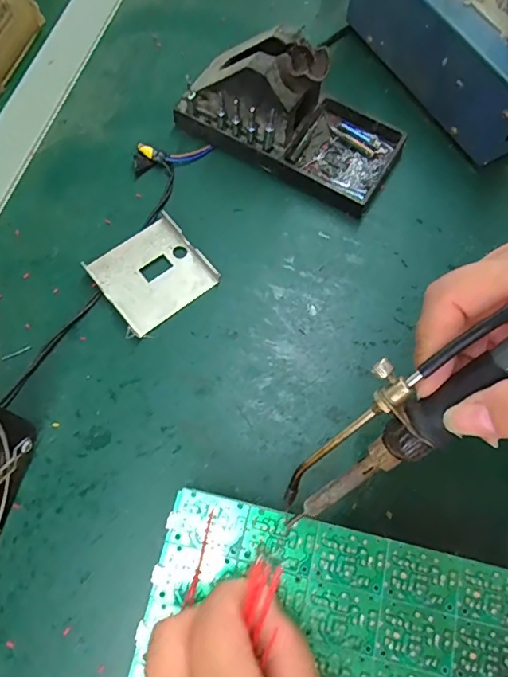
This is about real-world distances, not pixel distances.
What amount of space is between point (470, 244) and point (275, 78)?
0.178m

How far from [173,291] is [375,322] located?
13.8 centimetres

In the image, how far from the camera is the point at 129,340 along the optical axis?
319 mm

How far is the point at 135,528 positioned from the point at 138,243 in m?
0.188

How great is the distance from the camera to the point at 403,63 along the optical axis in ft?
1.282

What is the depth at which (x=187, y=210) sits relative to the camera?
1.161 ft

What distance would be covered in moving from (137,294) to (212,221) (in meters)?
0.078

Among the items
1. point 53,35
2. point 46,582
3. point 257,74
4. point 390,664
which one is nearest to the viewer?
point 390,664

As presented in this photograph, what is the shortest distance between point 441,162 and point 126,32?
29.2cm

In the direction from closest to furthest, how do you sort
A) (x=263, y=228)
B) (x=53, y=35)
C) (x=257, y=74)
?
(x=257, y=74)
(x=263, y=228)
(x=53, y=35)

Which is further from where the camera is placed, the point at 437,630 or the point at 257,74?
the point at 257,74

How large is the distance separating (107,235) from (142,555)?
21.4cm

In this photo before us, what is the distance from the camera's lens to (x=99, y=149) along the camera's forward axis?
38.1 centimetres

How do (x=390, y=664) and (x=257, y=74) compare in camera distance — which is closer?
(x=390, y=664)

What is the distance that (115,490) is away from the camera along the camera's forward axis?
0.286m

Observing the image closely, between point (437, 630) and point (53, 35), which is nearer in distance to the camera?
point (437, 630)

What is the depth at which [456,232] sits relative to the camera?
0.353m

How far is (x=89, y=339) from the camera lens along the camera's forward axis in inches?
12.60

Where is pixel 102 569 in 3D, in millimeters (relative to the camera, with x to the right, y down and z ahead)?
(-85, 130, 273)

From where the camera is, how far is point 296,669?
7.00 inches

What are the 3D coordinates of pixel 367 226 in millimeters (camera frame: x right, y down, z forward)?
(83, -82, 355)

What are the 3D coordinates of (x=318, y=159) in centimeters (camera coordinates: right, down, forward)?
(4.9, -13.5, 36.9)

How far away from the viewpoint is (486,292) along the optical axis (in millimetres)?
176
